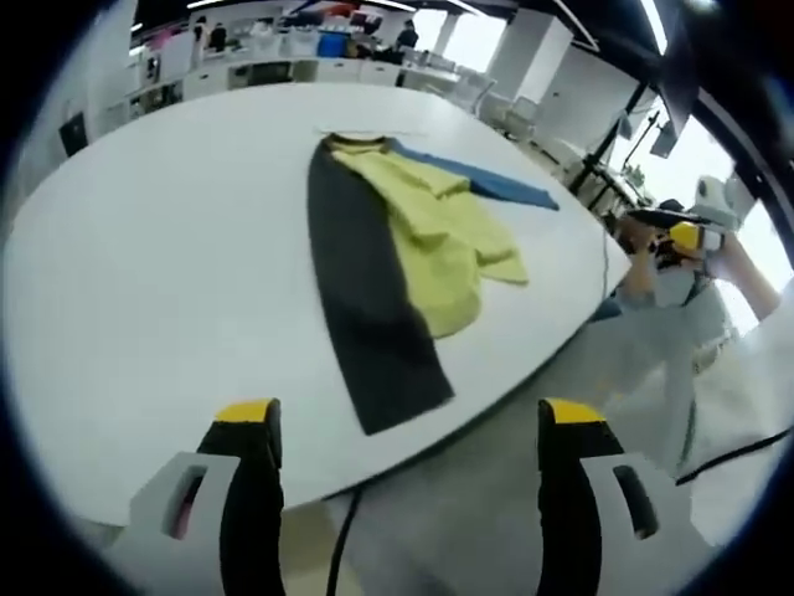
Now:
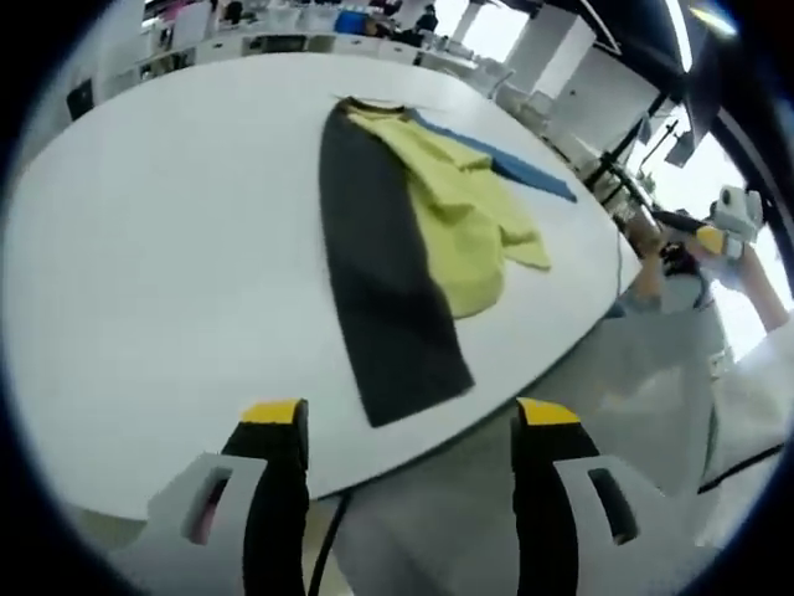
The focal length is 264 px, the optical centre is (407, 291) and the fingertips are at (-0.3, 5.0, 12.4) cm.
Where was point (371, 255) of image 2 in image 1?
[356, 289]
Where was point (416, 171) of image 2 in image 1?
[394, 205]
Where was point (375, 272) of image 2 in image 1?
[360, 305]
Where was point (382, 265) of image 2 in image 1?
[366, 297]
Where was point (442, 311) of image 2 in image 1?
[422, 333]
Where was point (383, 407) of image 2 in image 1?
[374, 417]
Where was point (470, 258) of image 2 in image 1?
[447, 283]
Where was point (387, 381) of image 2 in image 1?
[376, 396]
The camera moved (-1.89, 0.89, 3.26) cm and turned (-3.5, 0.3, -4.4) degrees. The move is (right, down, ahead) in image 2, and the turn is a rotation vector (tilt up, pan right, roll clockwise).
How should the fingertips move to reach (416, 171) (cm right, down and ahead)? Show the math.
Match in image 1: (394, 205)
Lens distortion: too large to triangulate
Estimated depth ≈ 29.1 cm
Right of the camera ≈ 1.0 cm
Down from the camera ≈ -14.2 cm
From the fingertips = (right, down, depth) − fingertips = (1.0, -14.2, 29.1) − (-0.3, 5.0, 12.4) = (1.3, -19.2, 16.7) cm
Between the fingers? no
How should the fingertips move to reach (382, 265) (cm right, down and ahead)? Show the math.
Match in image 1: (366, 297)
Lens distortion: small
Without the rotation = (366, 297) rotated by (3.5, -0.3, 4.4) degrees = (365, 278)
Parallax in x = 365 − 382 = -17 px
Pixels from centre = 365 − 407 = -42 px
Depth = (focal length × move right − pixels from centre × move ahead) / parallax = (264 × (-1.89) − (-42) × 3.26) / (-17) = (-498.96 − (-136.92)) / (-17) = -362.04 / (-17) = 21.3 cm
Right of the camera = (x − centre x) × depth / focal length = (382 − 407) × 21.3 / 264 = -2.0 cm
Down from the camera = (y − centre y) × depth / focal length = (265 − 291) × 21.3 / 264 = -2.1 cm
From the fingertips = (right, down, depth) − fingertips = (-2.0, -2.1, 21.3) − (-0.3, 5.0, 12.4) = (-1.7, -7.1, 8.9) cm
Between the fingers? no
